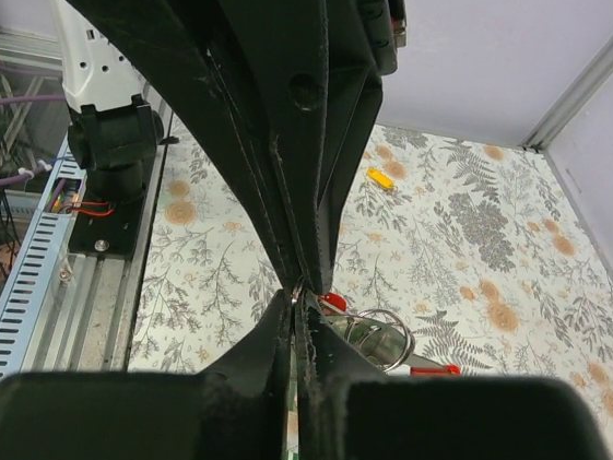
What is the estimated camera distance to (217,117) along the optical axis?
0.111 meters

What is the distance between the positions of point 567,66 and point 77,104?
31.71 inches

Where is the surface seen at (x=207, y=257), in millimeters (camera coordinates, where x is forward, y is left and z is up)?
(515, 120, -33)

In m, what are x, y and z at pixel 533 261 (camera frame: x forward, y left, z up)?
(0.662, -0.351, -0.049)

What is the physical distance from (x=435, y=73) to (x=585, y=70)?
275 millimetres

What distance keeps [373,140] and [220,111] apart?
0.657m

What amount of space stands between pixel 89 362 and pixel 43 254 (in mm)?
140

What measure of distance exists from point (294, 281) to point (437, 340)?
43.1 centimetres

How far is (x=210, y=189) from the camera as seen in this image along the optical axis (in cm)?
58.0

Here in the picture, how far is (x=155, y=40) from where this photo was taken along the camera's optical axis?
0.094 meters

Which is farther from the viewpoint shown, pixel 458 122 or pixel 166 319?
pixel 458 122

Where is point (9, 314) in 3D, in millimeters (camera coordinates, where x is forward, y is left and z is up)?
(413, 296, -84)

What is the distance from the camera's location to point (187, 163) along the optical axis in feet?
1.966

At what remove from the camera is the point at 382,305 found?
53.9cm

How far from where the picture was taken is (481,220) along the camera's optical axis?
68.7cm

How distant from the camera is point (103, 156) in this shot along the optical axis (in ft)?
1.399

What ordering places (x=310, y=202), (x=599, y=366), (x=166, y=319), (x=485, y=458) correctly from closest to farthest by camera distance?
(x=485, y=458)
(x=310, y=202)
(x=166, y=319)
(x=599, y=366)

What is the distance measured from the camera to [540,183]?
796 millimetres

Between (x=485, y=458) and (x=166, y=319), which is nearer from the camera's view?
(x=485, y=458)

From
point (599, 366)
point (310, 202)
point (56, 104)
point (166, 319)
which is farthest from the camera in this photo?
point (56, 104)

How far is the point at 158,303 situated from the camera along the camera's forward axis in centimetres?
46.3

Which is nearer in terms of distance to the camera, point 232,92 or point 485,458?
point 485,458

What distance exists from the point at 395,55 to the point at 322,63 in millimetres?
56
